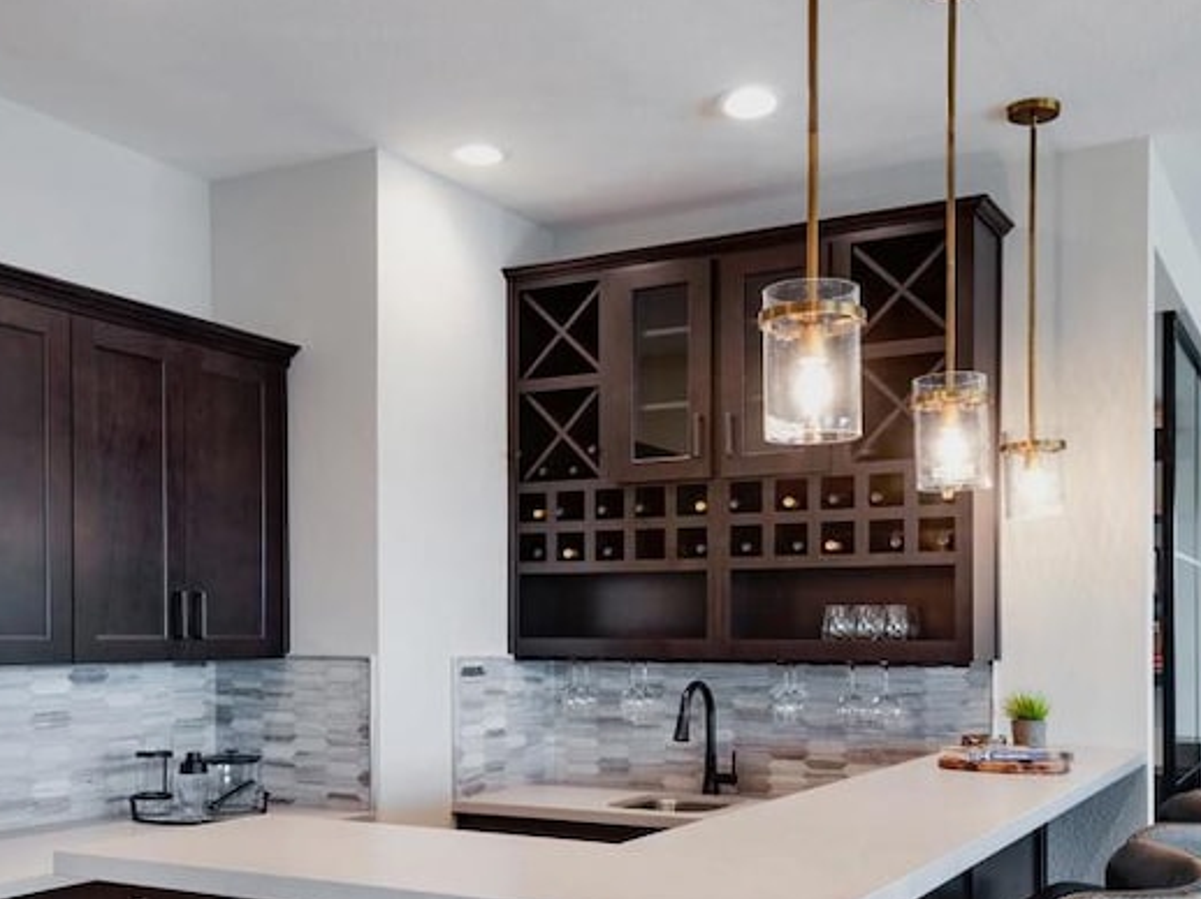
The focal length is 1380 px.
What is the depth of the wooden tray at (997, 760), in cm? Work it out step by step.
Edges: (937, 757), (1072, 763)
Real span ≈ 35.8 cm
Span in pixels = √((1072 - 937)² + (763 - 757)²) = 135 px
Distance from the camera = focal length · real span / span in pixels = 1380 · 35.8 / 135 = 366.0 cm
